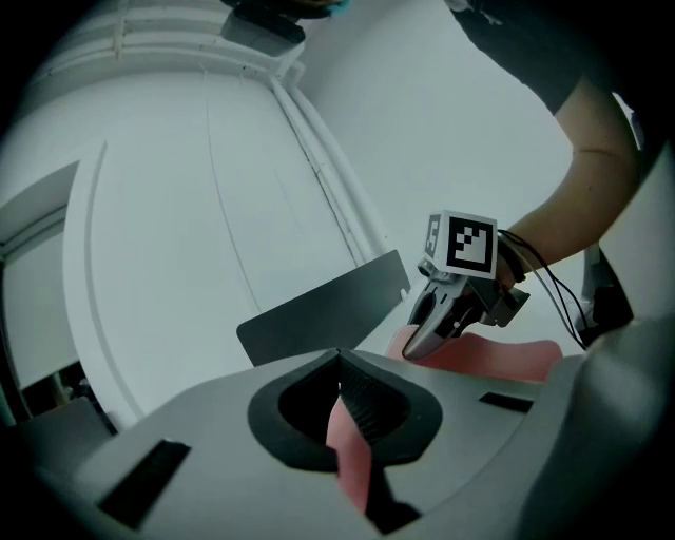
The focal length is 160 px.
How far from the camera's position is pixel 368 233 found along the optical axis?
2.916 ft

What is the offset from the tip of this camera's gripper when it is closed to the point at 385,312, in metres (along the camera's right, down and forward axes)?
(0.200, 0.128, 0.548)

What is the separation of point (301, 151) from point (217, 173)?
0.527 metres

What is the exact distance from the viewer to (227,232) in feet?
1.523

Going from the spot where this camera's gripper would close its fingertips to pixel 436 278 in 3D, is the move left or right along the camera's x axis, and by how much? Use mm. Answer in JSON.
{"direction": "right", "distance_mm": 123}

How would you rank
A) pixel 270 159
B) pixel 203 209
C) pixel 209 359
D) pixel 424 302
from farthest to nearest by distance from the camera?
pixel 270 159
pixel 203 209
pixel 209 359
pixel 424 302

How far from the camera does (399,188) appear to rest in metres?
0.845

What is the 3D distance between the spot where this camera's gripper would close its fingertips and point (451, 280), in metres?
0.143

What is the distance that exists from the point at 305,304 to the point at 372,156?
1001 millimetres

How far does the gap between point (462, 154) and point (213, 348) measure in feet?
4.499

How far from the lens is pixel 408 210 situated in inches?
33.13

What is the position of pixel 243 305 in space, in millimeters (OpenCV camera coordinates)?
(-289, 107, 443)

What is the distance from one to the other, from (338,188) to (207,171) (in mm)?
577

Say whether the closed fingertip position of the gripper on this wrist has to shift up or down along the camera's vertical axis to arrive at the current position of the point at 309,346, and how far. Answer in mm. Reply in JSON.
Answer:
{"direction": "down", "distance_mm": 157}

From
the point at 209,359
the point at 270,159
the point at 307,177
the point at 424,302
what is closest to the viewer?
the point at 424,302

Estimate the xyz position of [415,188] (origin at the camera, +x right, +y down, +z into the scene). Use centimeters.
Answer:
(44.8, -47.6, 80.4)

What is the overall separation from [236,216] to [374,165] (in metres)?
0.862

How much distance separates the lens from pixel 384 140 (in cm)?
83.9

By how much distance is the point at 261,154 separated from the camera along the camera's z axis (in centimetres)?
62.5

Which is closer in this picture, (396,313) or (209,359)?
(209,359)

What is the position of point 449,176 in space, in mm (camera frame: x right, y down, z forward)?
(620, -520, 694)

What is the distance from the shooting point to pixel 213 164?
469 mm

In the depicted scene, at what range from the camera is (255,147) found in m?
0.614

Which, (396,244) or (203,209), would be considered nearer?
(203,209)

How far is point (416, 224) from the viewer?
0.835 meters

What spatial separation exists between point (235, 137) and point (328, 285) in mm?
829

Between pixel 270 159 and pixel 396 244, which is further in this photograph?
pixel 396 244
